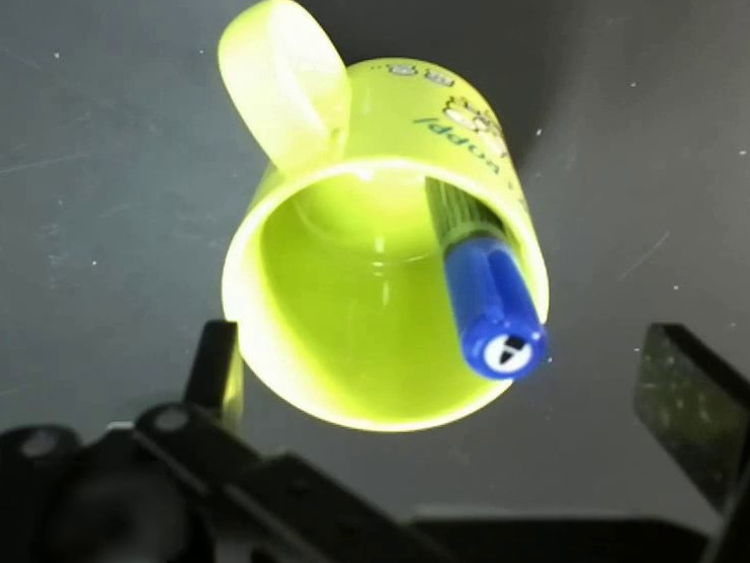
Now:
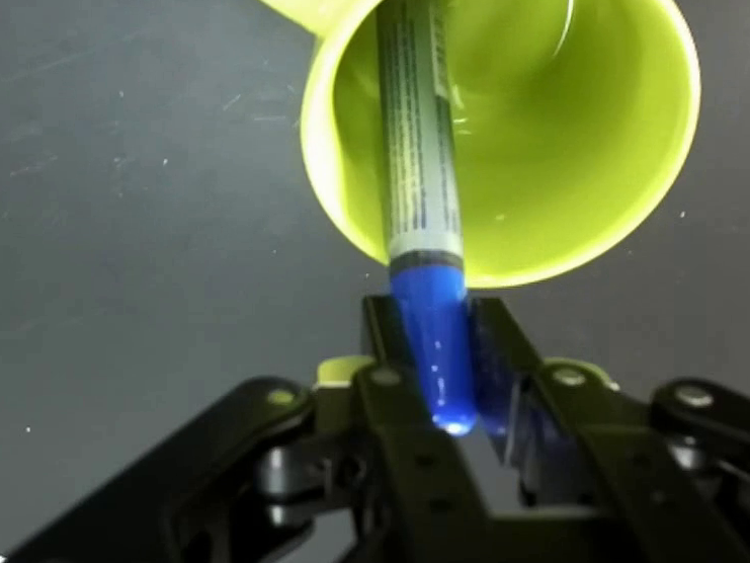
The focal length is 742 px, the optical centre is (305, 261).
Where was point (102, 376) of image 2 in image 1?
hidden
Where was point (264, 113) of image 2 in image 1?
[184, 232]
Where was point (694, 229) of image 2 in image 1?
[561, 374]
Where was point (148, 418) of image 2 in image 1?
hidden
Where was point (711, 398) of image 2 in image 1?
on the gripper
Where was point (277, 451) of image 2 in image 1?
on the gripper
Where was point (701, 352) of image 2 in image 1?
[573, 486]
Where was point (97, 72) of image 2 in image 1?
[42, 182]
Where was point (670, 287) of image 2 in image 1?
[542, 423]
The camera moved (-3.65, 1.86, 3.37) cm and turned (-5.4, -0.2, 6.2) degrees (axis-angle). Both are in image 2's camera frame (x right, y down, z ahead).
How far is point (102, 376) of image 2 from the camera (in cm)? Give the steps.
Same point in image 1: hidden, so can't triangulate
Depth by eye ≈ 35.9 cm
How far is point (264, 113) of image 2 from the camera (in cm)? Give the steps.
Same point in image 1: (184, 232)
Lens distortion: small
With the camera's turn undone = (184, 232) rotated by (5.4, 0.2, -6.2) degrees = (180, 175)
Parallax in x = 180 - 264 = -84 px
Pixels from centre = 180 - 305 = -125 px
Depth = (focal length * move right - pixels from centre * move ahead) / parallax = (742 * (-3.65) - (-125) * 3.37) / (-84) = (-2708.3 - (-421.25)) / (-84) = -2287.05 / (-84) = 27.2 cm
